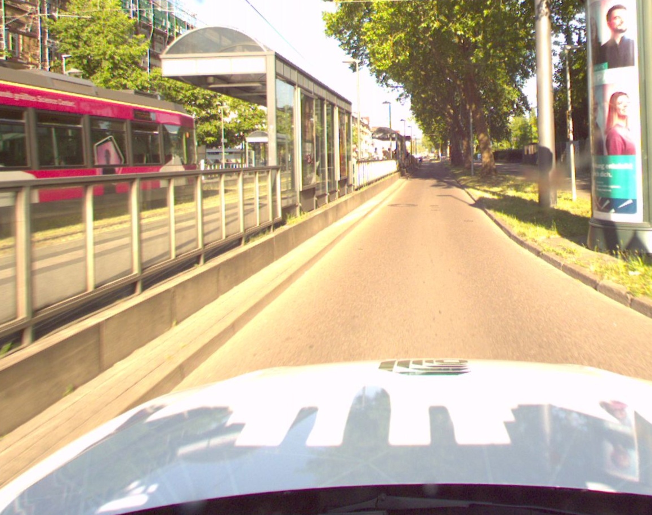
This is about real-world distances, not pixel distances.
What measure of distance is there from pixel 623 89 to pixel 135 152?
41.9 ft

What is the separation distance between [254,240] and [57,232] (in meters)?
6.50

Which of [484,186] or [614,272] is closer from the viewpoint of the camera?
[614,272]

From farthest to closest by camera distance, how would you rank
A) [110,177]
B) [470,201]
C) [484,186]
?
[484,186] > [470,201] > [110,177]

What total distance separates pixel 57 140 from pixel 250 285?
27.7 feet

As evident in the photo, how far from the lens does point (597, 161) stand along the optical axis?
7810 millimetres

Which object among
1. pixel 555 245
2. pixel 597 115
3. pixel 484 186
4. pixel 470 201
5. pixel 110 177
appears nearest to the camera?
pixel 110 177

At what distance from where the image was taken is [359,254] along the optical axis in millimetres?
9163

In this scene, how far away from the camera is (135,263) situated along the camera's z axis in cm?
480

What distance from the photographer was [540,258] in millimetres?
8290

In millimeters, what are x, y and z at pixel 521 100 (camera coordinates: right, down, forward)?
(20864, -16102, 53794)

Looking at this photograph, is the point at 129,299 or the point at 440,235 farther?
the point at 440,235

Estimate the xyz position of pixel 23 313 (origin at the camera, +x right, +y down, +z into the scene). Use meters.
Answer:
(-1.71, 0.28, 3.64)

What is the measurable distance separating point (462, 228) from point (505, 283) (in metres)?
5.39

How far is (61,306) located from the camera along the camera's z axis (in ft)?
12.9

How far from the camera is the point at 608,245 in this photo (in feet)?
25.4

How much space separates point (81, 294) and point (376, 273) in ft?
13.4

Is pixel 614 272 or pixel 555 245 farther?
pixel 555 245

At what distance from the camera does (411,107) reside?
70.6 meters

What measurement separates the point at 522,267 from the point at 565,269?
58 centimetres

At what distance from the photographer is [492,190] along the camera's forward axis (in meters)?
21.5

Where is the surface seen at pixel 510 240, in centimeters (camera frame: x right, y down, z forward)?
(355, -28, 1010)

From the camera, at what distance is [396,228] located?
12.0 metres
